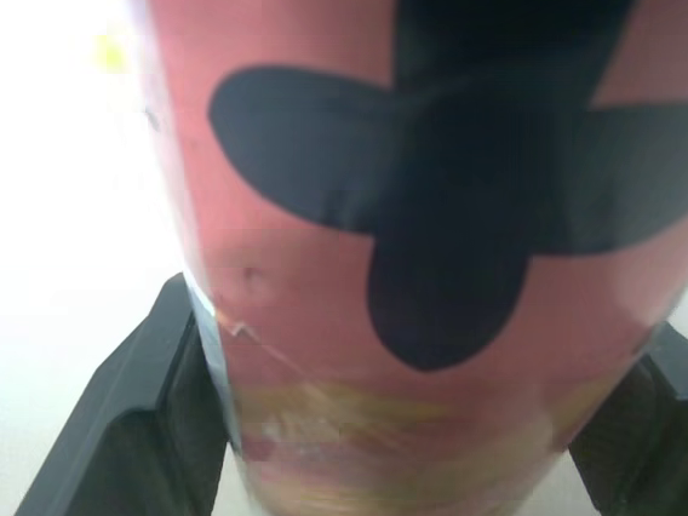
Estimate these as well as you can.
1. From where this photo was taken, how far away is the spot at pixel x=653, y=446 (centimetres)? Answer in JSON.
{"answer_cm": 6.2}
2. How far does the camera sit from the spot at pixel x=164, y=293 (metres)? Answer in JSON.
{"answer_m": 0.071}
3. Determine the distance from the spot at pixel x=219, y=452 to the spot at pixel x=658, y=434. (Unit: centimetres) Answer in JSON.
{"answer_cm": 5.9}
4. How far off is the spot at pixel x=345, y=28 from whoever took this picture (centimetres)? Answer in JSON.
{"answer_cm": 4.1}
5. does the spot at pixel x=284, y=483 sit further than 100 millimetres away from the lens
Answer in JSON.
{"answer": false}
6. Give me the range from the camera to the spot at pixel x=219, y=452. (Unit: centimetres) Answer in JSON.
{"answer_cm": 6.9}
